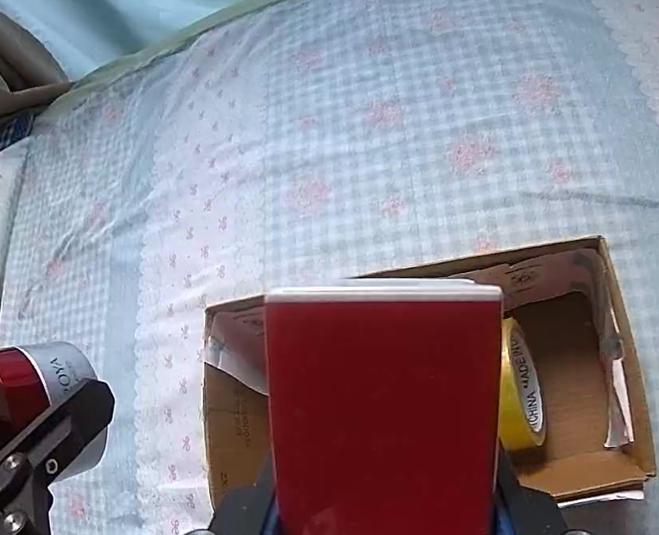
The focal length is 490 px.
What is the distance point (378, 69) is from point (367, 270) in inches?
10.01

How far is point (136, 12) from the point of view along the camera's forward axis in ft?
3.109

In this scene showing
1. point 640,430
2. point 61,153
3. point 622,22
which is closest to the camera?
point 640,430

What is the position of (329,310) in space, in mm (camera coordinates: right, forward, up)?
(0, 81, -7)

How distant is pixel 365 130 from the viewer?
0.522 meters

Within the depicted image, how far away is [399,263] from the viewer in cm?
45.3

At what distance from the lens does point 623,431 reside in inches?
10.97

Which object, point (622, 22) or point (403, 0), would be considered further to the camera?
point (403, 0)

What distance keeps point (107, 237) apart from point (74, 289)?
0.294 ft

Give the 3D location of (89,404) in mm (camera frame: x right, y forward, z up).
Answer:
(-84, 151, -45)

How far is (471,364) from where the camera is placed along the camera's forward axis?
7.8 centimetres

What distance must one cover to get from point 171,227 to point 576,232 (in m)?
0.458

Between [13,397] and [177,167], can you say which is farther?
[177,167]

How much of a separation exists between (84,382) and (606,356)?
33.7 centimetres

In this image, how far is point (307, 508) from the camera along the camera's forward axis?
0.082 m

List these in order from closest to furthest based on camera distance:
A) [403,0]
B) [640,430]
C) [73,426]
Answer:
1. [73,426]
2. [640,430]
3. [403,0]

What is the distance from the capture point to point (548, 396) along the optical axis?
14.02 inches

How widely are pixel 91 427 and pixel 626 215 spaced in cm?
43.2

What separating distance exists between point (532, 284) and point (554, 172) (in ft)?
0.434

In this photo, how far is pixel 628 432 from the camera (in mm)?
256

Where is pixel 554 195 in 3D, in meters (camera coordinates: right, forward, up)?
(0.203, 0.413, 0.070)

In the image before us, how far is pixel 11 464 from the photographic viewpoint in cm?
11.6

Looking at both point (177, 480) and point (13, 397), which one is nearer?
point (13, 397)
